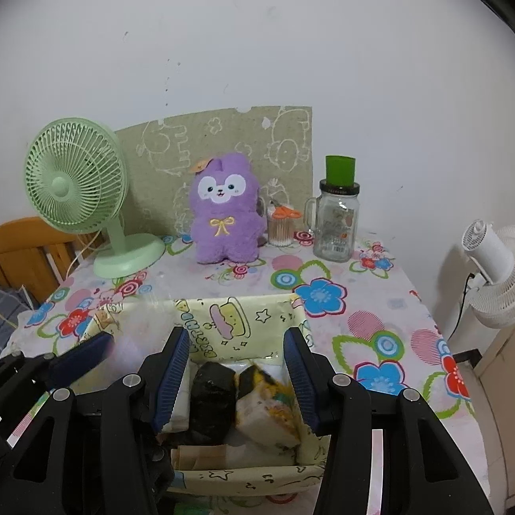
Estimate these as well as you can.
Prompt: Approaching the purple plush to sweep it over to the green fan: come at it from the right or left, in camera terms?
A) right B) left
Response: A

Prompt: Suppose the picture is spun 180°: on which side of the purple plush does the green fan land, left or right?
A) left B) right
Response: B

